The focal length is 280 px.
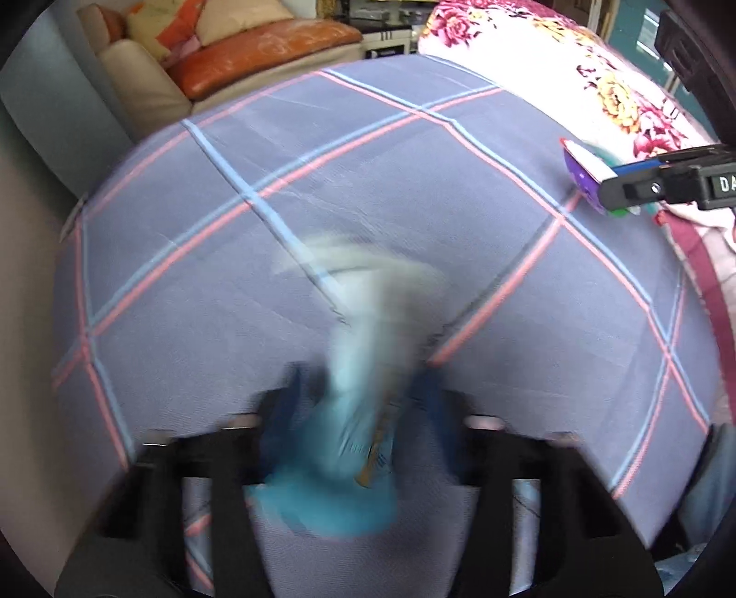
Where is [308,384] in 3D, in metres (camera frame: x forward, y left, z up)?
(0.131, 0.025, -0.041)

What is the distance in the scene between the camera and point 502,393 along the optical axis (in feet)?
0.412

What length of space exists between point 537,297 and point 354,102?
237 mm

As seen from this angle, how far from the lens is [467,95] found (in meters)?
0.238

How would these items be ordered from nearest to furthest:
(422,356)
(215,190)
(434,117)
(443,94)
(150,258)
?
(422,356)
(150,258)
(215,190)
(434,117)
(443,94)

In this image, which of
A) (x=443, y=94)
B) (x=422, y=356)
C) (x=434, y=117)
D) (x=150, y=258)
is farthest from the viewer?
(x=443, y=94)

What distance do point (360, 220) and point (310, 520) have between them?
0.526ft

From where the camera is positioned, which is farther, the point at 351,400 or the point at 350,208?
the point at 350,208

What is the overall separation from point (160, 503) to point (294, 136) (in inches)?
9.83

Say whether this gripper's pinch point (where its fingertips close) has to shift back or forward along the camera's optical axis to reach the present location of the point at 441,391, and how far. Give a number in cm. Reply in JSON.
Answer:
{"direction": "back", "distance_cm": 3.6}

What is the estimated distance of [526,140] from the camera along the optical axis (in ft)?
0.673

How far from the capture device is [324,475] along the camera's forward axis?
0.311ft

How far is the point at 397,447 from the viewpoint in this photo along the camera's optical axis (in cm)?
11.9

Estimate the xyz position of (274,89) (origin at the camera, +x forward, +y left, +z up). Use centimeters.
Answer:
(25.2, 10.0, 24.4)

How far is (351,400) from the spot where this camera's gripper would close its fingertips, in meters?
0.019

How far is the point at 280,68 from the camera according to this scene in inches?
24.96

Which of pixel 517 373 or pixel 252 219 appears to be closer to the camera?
pixel 517 373

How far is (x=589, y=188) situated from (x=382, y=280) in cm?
14.5

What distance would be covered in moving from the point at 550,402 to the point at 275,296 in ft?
0.534

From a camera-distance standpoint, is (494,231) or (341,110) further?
(341,110)

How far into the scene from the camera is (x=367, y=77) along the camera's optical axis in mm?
255

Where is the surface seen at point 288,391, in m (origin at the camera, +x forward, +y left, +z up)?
(0.096, 0.026, -0.033)

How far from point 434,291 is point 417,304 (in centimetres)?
1.2

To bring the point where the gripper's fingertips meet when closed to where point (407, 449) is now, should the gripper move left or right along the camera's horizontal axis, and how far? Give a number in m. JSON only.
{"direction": "right", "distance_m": 0.022}

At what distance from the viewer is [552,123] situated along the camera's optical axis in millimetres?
225

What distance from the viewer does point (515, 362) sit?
0.431 ft

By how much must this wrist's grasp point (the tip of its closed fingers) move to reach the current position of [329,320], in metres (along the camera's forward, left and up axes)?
(0.013, 0.015, 0.024)
